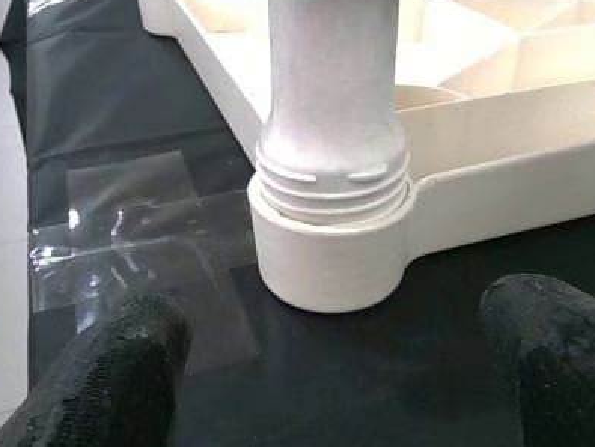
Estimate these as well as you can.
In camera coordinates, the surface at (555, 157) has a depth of 24 cm.
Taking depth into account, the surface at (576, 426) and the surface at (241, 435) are 14 cm apart.
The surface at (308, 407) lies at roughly 20 cm from the camera.
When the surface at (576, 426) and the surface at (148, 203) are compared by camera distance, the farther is the surface at (148, 203).
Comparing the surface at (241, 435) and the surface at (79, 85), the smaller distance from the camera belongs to the surface at (241, 435).
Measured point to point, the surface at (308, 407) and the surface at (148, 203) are 15 cm apart.
